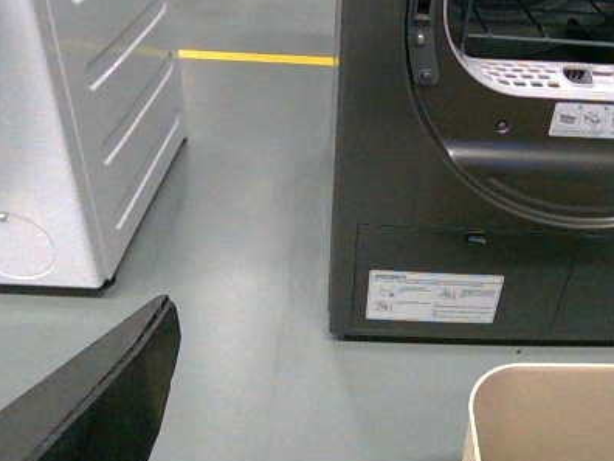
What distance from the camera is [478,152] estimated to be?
2.156 feet

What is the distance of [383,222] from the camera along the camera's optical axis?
71.5 cm

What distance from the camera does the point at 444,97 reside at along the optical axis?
0.631m

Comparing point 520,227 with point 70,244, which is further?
point 70,244

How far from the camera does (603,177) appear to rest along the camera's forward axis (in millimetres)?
665

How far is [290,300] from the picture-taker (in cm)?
90.8

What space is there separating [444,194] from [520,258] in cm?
13.7

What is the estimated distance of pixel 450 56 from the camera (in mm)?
606

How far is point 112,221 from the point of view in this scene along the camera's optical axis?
91.2 centimetres

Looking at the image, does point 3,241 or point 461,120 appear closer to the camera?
point 461,120

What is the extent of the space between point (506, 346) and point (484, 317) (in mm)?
68

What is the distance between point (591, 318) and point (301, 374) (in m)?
0.387

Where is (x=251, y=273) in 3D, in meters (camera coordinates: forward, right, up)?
(0.958, -0.082, -0.065)

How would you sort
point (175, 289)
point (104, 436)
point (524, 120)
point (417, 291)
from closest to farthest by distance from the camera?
point (104, 436) < point (524, 120) < point (417, 291) < point (175, 289)

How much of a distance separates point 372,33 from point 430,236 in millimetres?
252

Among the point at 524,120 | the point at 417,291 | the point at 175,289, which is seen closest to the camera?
the point at 524,120

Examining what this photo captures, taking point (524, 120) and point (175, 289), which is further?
point (175, 289)

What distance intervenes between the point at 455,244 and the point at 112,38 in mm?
539

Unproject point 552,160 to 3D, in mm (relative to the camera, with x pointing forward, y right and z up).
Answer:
(658, 271, 77)

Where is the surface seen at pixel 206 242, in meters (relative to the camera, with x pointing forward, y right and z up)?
(1.021, -0.159, -0.019)

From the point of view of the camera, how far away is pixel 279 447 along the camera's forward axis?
71.0 cm

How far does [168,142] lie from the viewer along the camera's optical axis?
3.823 ft

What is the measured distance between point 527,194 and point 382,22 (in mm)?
258
